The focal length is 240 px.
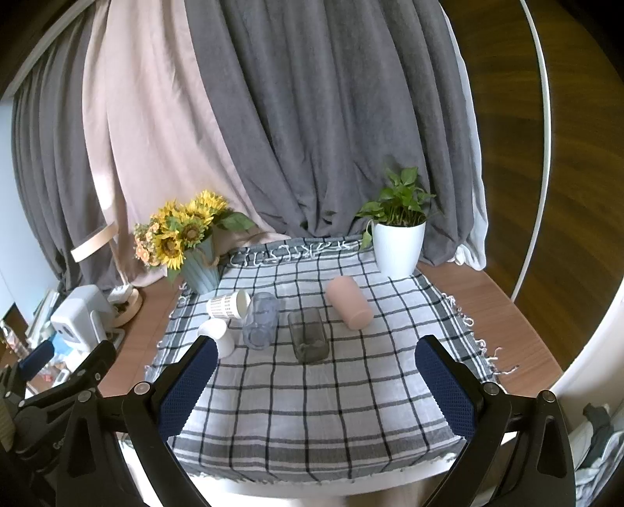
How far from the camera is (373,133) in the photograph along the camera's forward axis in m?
0.548

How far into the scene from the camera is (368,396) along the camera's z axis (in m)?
0.350

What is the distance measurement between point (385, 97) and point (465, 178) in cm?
28.1

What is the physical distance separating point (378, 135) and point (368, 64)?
7.78 inches

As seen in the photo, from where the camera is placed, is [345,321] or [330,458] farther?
[345,321]

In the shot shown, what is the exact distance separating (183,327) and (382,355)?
1.556 ft

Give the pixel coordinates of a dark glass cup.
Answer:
(308,335)

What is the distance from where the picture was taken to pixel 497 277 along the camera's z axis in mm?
519

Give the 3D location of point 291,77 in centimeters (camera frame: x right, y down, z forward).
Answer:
(-5.9, -48.9, 47.0)

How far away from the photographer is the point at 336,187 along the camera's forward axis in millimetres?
608

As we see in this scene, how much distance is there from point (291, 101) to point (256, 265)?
1.622 feet

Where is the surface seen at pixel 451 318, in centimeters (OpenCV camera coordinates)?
(29.6, 11.0, 45.4)

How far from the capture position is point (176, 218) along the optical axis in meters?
0.506

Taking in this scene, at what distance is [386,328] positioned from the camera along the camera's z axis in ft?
1.542

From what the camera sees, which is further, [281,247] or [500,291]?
[281,247]

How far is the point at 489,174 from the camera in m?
0.472

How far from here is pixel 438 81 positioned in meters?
0.386

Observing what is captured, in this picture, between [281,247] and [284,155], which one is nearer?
[284,155]
